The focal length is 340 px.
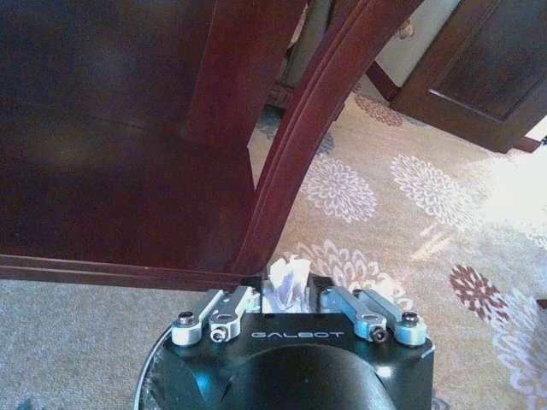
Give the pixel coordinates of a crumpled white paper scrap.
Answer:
(288, 284)

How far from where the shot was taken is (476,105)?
69.29 inches

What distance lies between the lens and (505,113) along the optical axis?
179.1 centimetres
